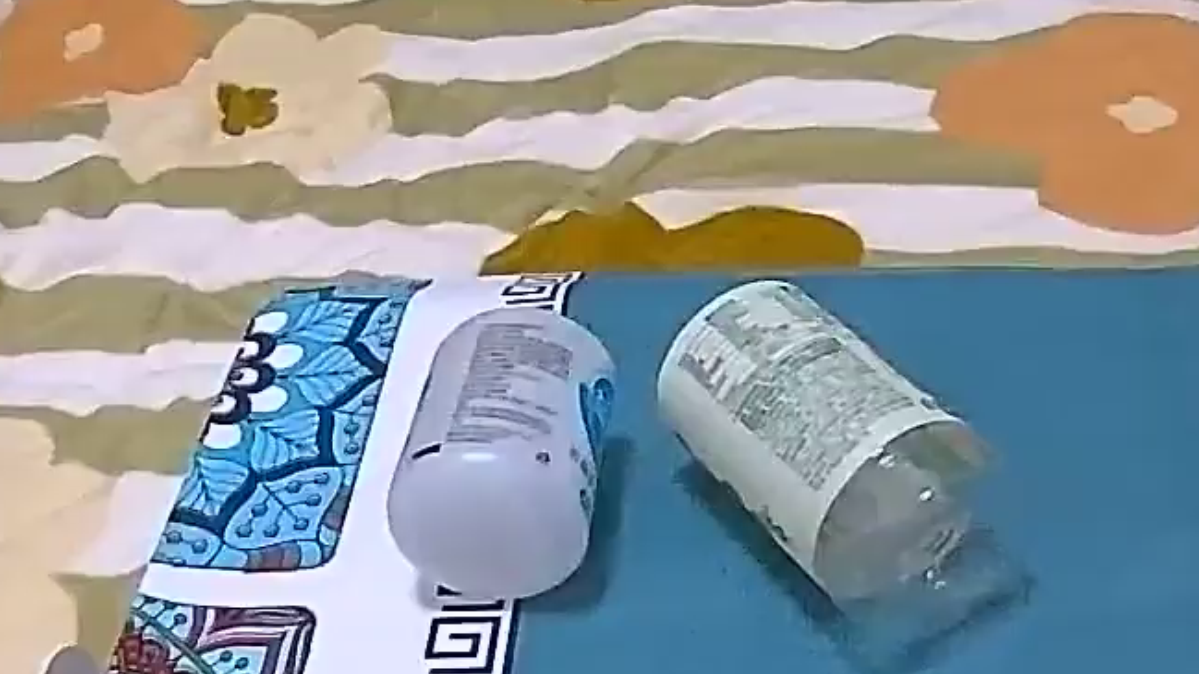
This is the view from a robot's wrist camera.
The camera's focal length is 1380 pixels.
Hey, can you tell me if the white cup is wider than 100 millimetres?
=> Nope.
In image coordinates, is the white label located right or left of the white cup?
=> right
